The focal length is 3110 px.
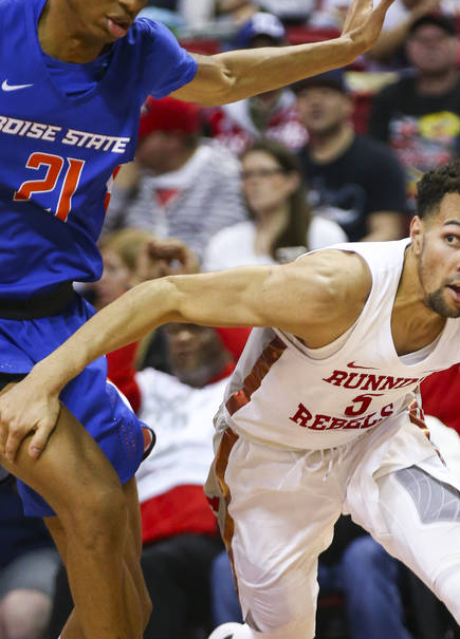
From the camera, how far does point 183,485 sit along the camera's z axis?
38.4 feet

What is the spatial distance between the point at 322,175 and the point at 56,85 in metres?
8.07

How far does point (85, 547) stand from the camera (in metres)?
6.93

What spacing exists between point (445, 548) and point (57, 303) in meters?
1.13

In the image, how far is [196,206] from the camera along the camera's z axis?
15.5 meters

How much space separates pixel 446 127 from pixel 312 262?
8557 mm

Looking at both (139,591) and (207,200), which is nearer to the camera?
(139,591)

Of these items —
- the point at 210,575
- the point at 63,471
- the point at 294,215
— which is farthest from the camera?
the point at 294,215

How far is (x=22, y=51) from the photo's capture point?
712cm

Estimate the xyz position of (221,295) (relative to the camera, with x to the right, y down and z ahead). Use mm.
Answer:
(-19, -55, 7026)

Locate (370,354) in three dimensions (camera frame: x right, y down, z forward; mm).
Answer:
(325, 81, 7171)

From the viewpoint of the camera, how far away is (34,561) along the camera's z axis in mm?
11525

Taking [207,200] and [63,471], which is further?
[207,200]

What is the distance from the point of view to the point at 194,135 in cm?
1591

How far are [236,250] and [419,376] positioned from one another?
22.3 ft

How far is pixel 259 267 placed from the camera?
717cm

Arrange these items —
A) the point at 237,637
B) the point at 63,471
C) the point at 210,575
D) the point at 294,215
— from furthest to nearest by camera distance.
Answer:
the point at 294,215, the point at 210,575, the point at 237,637, the point at 63,471

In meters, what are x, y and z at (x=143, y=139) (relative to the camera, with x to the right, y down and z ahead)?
(-0.44, -0.92, 15.85)

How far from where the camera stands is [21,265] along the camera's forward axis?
728 centimetres

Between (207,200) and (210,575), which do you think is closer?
(210,575)

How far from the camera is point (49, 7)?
7230 mm

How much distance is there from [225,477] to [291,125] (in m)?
8.15

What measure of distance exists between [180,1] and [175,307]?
42.8 feet
